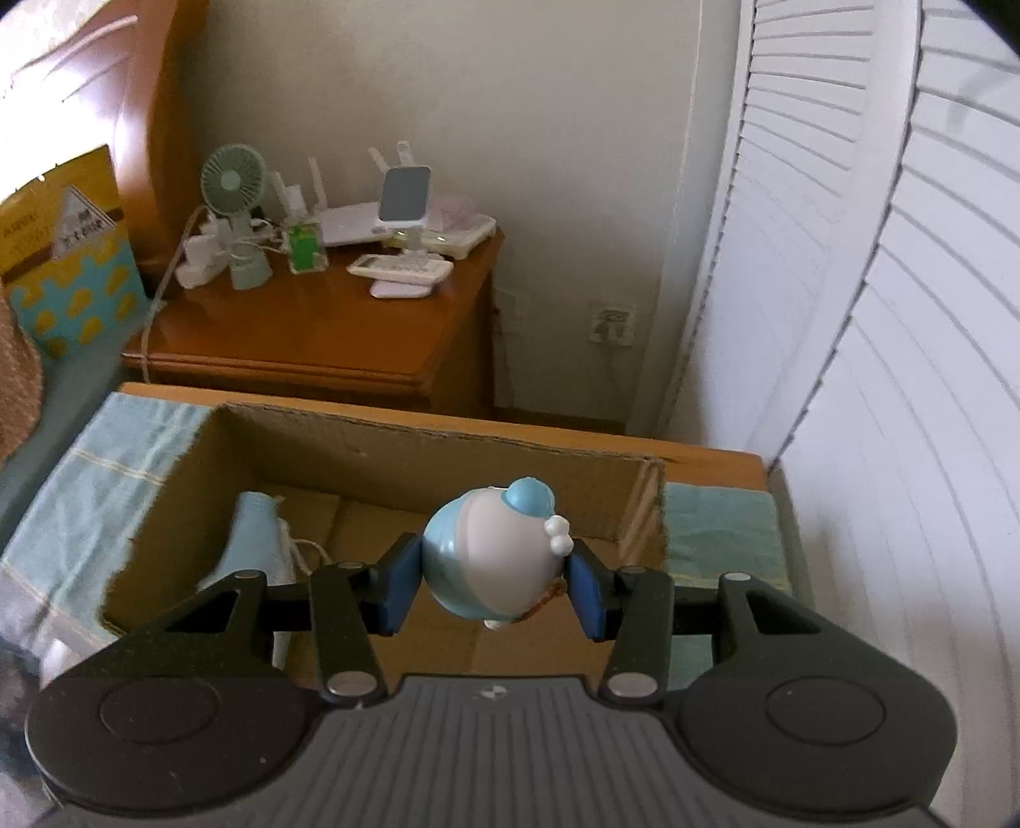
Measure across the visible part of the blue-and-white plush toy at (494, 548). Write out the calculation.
Real span ≈ 3.8 cm
Edges: (466, 492), (527, 612)
Span in the image = √((527 - 466)² + (612 - 492)²) = 135 px
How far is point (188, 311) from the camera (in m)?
0.566
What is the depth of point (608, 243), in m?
0.721
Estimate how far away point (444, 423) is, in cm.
31.3
